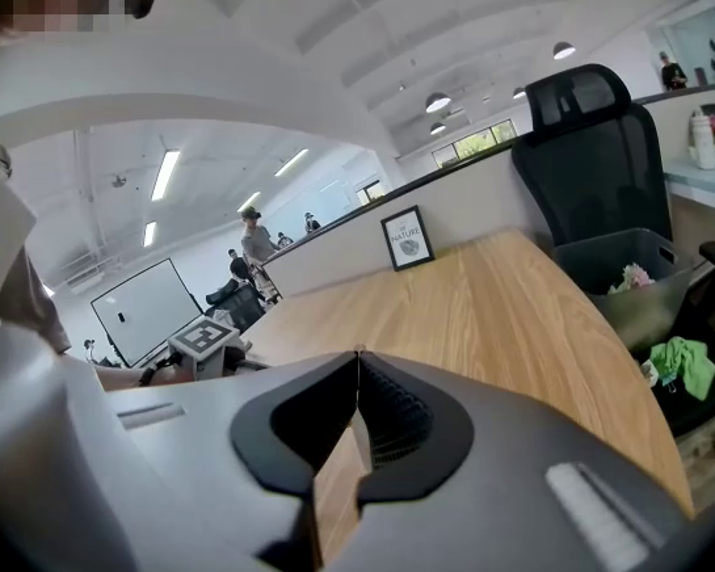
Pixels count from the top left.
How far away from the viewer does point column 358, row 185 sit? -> approx. 5.06 m
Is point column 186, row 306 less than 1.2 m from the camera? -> no
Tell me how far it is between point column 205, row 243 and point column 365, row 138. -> approx. 5.34 m
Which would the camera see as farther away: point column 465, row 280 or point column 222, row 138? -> point column 222, row 138
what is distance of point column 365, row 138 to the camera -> approx. 3.25 m
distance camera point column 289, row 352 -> approx. 0.58 m
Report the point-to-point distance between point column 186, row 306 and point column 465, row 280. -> approx. 3.14 m
